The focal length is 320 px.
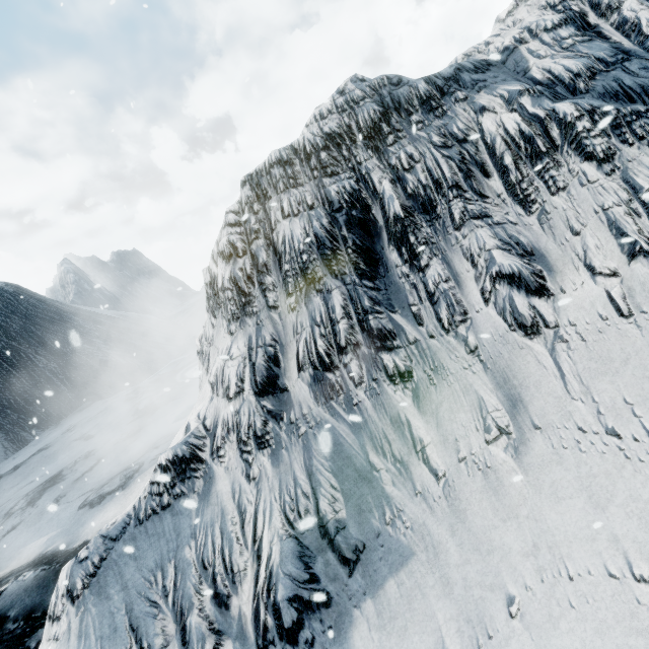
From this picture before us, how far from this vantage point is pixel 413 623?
2.61 m

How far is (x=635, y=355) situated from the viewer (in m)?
3.10

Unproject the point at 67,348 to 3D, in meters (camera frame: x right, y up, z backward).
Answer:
(-16.33, -1.51, -20.61)

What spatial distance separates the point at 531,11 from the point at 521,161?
14.8 ft

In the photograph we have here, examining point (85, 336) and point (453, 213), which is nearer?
point (453, 213)

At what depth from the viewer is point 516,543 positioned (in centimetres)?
271

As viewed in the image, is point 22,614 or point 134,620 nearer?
point 134,620

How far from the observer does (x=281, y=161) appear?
217 inches

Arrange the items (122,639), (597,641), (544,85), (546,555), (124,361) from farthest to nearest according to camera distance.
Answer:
(124,361) → (544,85) → (122,639) → (546,555) → (597,641)

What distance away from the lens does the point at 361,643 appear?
265 cm

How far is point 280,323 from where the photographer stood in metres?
4.84

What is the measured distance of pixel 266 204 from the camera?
5.50m

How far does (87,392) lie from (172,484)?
63.9ft

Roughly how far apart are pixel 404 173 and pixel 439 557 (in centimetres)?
478

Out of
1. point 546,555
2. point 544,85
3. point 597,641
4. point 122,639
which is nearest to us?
point 597,641

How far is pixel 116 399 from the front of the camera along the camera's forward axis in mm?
16109

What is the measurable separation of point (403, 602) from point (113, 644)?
2673 mm

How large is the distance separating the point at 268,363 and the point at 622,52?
7079 millimetres

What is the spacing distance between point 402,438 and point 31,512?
33.2 feet

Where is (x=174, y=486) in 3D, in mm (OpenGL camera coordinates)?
(-1882, -2035, -4082)

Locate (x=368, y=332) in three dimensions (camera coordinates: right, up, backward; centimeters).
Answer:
(58, -10, -427)

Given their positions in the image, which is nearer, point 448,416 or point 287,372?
point 448,416

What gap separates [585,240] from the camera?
3.75 meters
